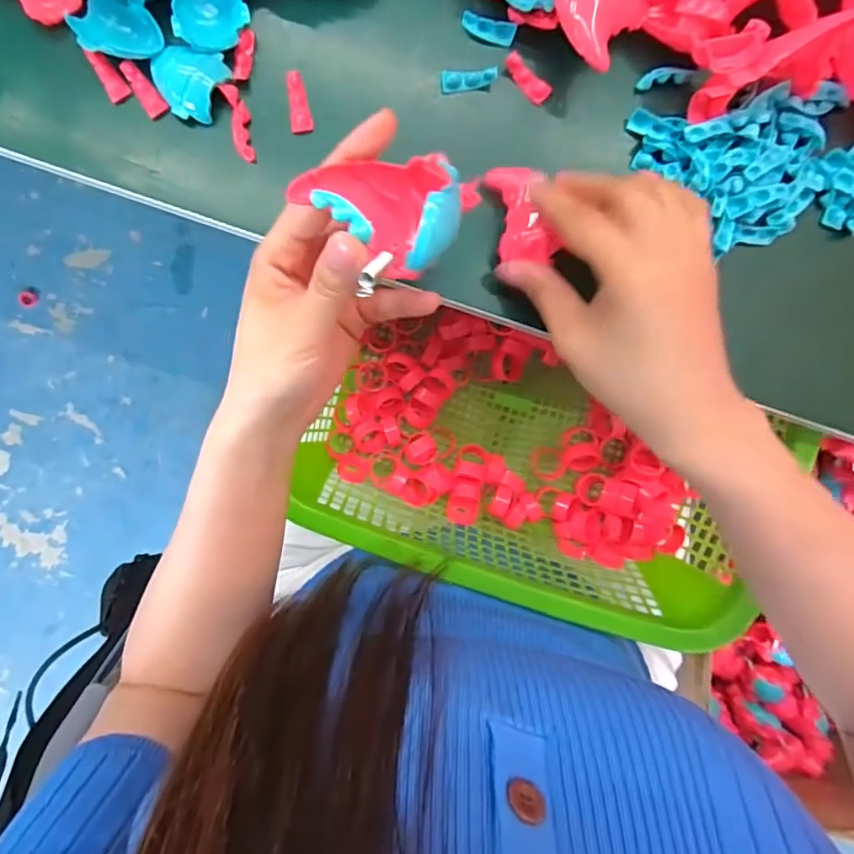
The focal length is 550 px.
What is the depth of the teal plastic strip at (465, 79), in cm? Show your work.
Edges: (439, 83), (497, 78)
Actual span ≈ 3.2 cm
Span in the image = √((497 - 439)² + (83 - 78)²) = 58 px
Distance from the camera = focal length · actual span / span in the image = 550 · 3.2 / 58 = 30.3 cm
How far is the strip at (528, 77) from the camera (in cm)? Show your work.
Edges: (505, 57), (547, 100)
Actual span ≈ 3.3 cm
Span in the image = √((547 - 505)² + (100 - 57)²) = 60 px
Distance from the camera = focal length · actual span / span in the image = 550 · 3.3 / 60 = 30.2 cm
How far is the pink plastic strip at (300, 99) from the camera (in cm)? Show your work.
Edges: (296, 70), (302, 135)
Actual span ≈ 3.5 cm
Span in the image = √((302 - 296)² + (135 - 70)²) = 65 px
Distance from the camera = focal length · actual span / span in the image = 550 · 3.5 / 65 = 29.6 cm
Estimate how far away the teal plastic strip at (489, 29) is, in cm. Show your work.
Edges: (461, 23), (515, 37)
Actual span ≈ 3.1 cm
Span in the image = √((515 - 461)² + (37 - 23)²) = 56 px
Distance from the camera = focal length · actual span / span in the image = 550 · 3.1 / 56 = 30.4 cm
